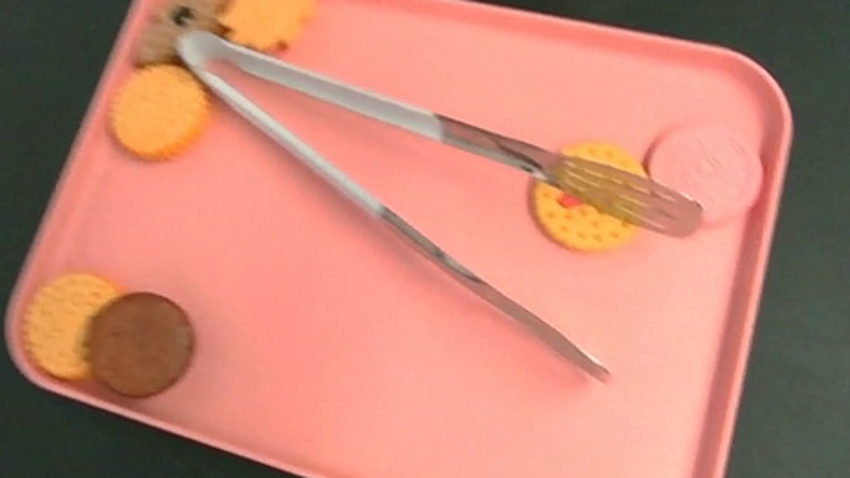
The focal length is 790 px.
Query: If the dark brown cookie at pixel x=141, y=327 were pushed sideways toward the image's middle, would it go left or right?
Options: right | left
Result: right
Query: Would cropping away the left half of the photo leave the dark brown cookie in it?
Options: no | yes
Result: no
